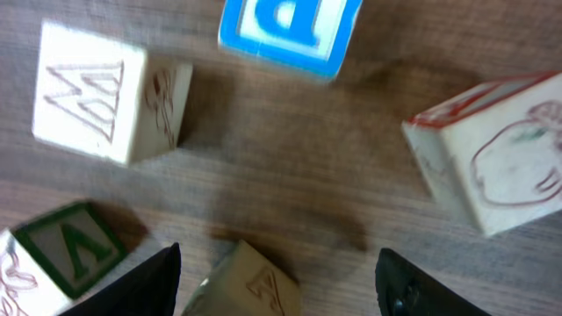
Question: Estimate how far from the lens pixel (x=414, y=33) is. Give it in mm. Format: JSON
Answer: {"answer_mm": 90}

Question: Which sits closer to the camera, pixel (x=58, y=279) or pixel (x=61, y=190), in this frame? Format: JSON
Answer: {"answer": "pixel (x=58, y=279)"}

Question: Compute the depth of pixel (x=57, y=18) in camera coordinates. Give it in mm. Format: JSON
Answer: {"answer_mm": 99}

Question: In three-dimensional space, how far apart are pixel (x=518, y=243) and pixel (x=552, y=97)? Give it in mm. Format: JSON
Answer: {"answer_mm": 61}

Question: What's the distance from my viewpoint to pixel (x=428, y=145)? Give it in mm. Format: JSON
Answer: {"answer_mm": 78}

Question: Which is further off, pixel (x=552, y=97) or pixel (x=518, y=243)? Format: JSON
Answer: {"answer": "pixel (x=518, y=243)"}

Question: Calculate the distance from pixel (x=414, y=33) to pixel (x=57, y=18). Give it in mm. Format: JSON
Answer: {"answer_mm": 121}

